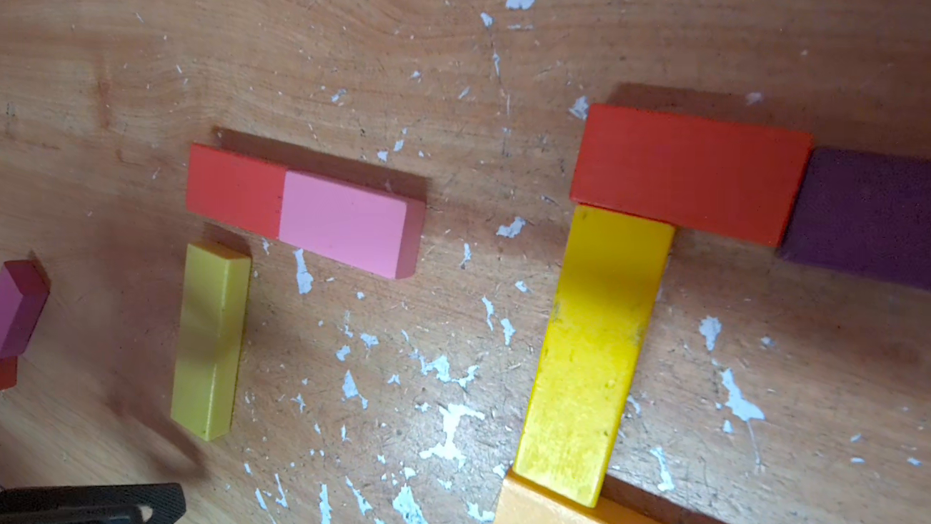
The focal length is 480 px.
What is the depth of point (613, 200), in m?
0.148
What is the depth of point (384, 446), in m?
0.213
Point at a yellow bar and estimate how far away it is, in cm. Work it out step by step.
Position in the image: (619, 246)
Endpoints: (553, 490), (626, 215)
Size in pixels = sqrt((626 - 553)^2 + (490 - 215)^2) = 285 px
True size ≈ 8.9 cm
Depth = focal length * true size / size in pixels = 480 * 8.9 / 285 = 15.0 cm
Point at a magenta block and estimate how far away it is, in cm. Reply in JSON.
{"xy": [19, 288], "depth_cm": 30.5}
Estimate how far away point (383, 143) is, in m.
0.198
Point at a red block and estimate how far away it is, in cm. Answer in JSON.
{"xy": [676, 169], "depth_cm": 13.9}
